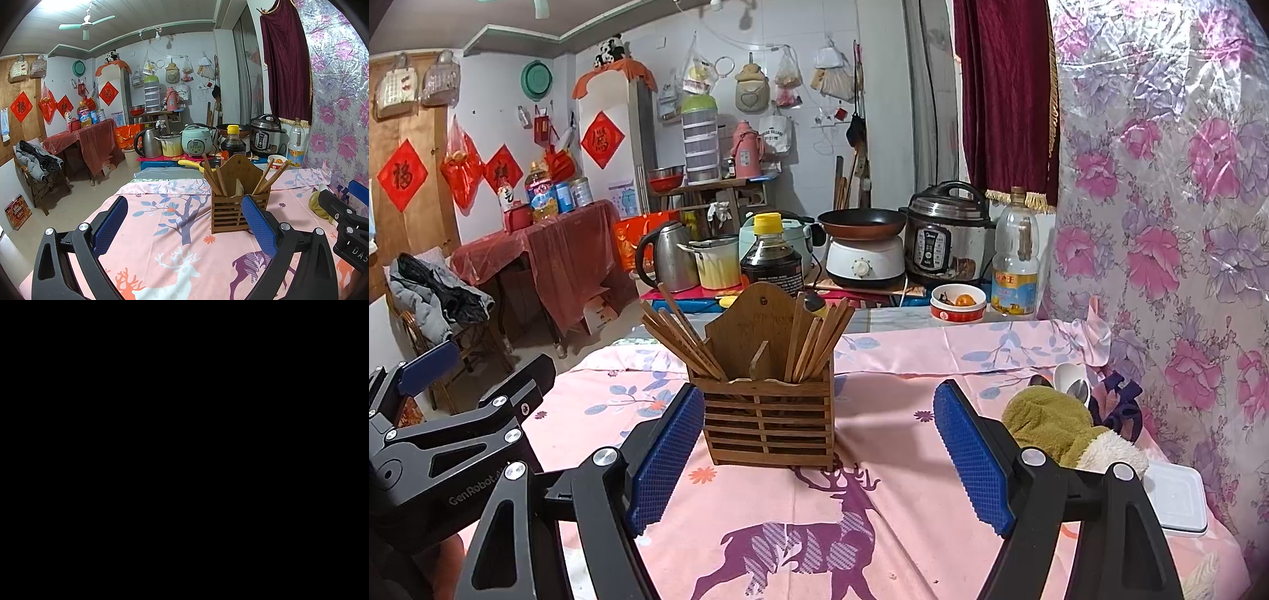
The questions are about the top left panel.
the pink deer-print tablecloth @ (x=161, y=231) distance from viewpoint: 13.8 inches.
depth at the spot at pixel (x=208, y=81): 84.3 inches.
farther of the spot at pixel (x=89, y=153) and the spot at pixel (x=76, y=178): The spot at pixel (x=76, y=178).
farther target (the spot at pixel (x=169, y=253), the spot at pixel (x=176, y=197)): The spot at pixel (x=176, y=197).
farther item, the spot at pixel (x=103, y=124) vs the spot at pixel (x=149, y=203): The spot at pixel (x=103, y=124).
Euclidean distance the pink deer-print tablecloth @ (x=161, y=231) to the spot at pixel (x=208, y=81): 93.6 inches.
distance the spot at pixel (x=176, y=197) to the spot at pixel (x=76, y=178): 85.1 inches.
